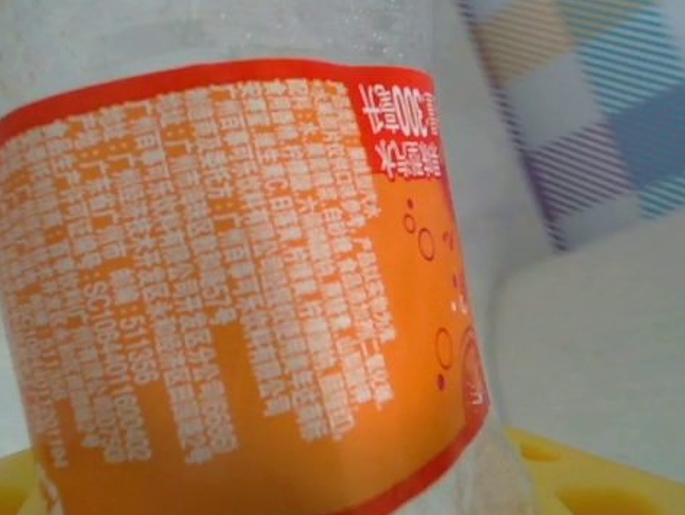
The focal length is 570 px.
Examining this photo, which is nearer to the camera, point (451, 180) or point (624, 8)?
point (451, 180)

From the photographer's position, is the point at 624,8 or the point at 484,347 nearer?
the point at 484,347

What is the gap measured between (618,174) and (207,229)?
0.690m

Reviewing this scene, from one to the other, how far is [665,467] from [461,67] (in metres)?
0.414

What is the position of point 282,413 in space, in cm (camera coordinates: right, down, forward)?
(-0.5, 1.4, 5.0)

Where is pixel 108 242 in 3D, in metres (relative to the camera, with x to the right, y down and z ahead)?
(-0.021, -0.001, 0.050)

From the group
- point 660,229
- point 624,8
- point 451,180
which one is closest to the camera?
point 660,229

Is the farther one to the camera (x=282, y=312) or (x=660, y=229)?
(x=660, y=229)

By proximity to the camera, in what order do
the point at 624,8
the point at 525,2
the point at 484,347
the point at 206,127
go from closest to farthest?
the point at 206,127, the point at 484,347, the point at 624,8, the point at 525,2

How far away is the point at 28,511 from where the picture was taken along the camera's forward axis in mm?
63

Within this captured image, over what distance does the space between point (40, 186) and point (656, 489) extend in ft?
0.257

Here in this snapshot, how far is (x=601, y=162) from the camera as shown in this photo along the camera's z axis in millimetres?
666

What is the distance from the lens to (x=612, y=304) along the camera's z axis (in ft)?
1.378

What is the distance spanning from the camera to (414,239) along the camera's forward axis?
0.061 metres

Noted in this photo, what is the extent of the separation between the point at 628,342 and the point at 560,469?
1.199 feet

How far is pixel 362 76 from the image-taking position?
5.8cm

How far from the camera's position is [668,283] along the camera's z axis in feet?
1.300

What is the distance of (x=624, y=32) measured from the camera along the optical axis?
628 mm

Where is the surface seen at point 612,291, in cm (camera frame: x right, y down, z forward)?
(19.2, 2.4, 42.6)

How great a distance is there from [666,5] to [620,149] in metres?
0.149

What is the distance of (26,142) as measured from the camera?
0.052 m

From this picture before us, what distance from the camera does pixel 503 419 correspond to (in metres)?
0.459

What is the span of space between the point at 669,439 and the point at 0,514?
406 mm
